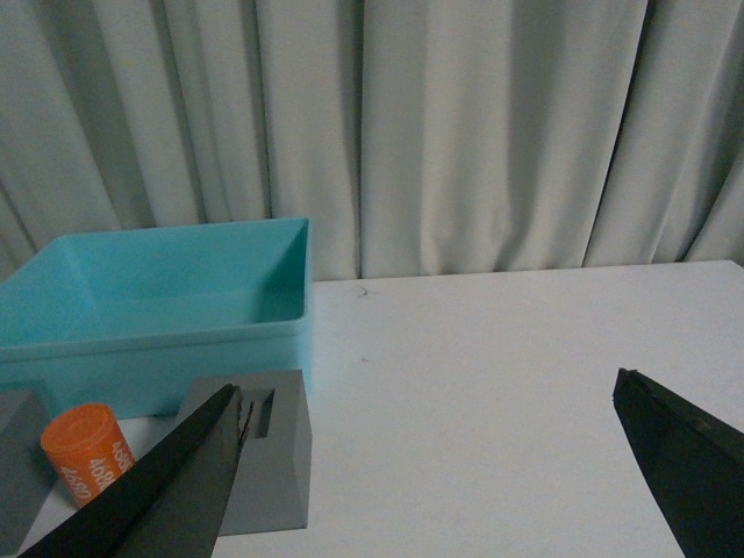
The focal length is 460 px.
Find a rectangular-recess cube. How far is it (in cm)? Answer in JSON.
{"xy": [270, 451], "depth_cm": 31.0}
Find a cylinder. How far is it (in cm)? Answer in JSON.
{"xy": [85, 451], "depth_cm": 32.2}
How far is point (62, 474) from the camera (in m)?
0.333
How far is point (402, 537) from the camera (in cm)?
34.2
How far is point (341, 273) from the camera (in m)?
0.658
